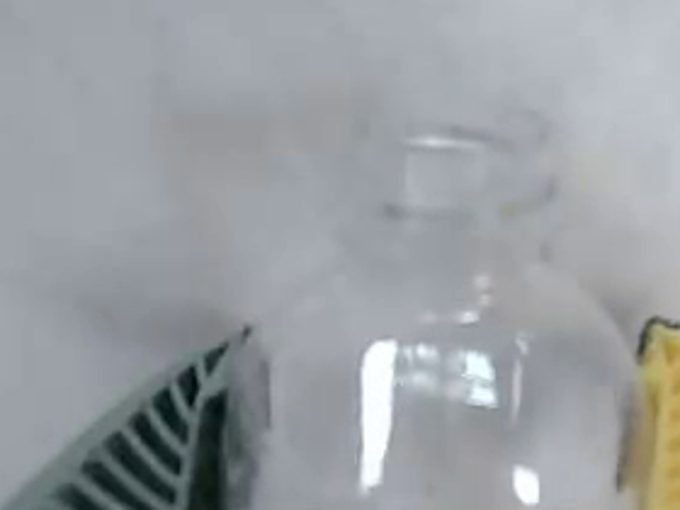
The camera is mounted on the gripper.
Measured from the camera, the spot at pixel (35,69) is 0.116 m away.
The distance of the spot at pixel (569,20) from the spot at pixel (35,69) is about 0.056 m.
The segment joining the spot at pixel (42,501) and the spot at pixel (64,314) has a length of 0.038 m.
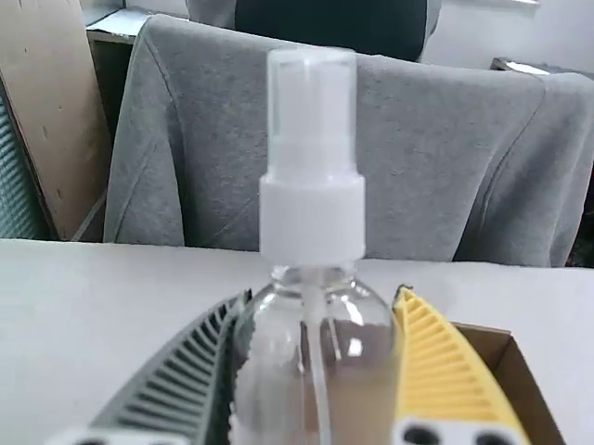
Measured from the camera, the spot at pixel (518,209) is 0.483 m away.
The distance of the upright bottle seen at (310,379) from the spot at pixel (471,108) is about 0.385 m.
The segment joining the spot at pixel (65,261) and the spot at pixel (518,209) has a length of 0.488 m.
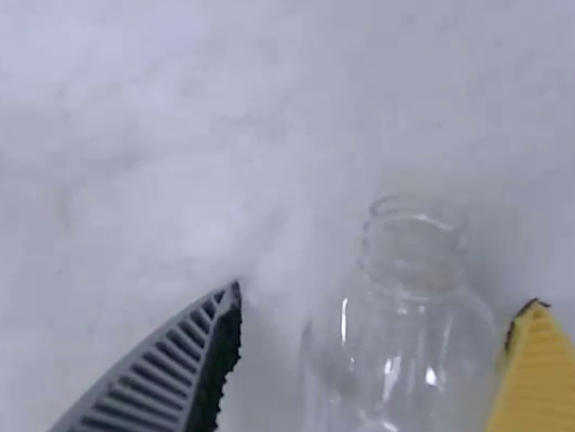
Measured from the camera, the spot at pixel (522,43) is 0.097 m away.
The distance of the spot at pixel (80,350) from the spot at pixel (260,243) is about 0.060 m.
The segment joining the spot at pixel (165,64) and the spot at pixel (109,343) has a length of 0.077 m.
